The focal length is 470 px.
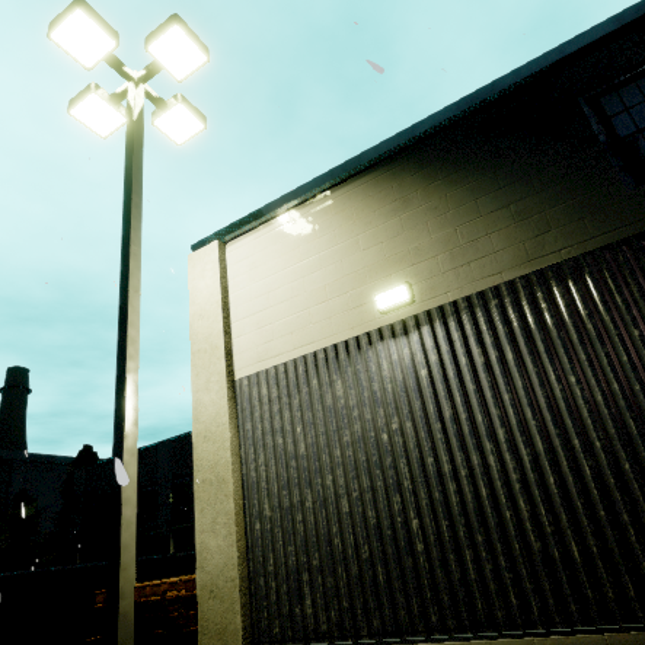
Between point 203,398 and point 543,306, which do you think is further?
point 203,398

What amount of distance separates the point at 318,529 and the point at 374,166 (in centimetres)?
508

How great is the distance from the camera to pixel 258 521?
19.8ft

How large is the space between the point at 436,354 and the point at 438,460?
1.23 metres

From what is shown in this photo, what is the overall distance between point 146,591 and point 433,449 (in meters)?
4.74

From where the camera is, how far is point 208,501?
6.30 metres

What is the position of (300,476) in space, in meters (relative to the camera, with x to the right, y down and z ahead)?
(-0.29, 2.00, 5.93)

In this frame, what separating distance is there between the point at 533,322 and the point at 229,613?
5.00 metres

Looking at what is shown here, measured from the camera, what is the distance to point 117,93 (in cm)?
752

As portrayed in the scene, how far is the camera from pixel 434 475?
16.7 feet

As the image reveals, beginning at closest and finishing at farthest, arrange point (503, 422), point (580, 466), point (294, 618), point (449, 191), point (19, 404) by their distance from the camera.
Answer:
point (580, 466), point (503, 422), point (294, 618), point (449, 191), point (19, 404)

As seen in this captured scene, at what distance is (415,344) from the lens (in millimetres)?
5723

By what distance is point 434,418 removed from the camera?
531 centimetres

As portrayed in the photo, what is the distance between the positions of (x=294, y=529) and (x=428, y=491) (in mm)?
1805

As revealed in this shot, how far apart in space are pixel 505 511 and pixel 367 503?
153cm

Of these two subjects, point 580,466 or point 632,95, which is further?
point 632,95

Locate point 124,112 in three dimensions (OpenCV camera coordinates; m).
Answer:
(-3.28, -3.45, 7.85)

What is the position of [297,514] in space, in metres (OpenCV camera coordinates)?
(-0.32, 2.43, 5.78)

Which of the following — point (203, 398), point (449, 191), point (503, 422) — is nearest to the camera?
point (503, 422)

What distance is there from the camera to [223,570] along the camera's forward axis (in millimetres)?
5835

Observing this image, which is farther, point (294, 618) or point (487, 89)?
point (487, 89)

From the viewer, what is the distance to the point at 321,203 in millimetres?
7293

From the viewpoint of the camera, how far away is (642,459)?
4222 mm
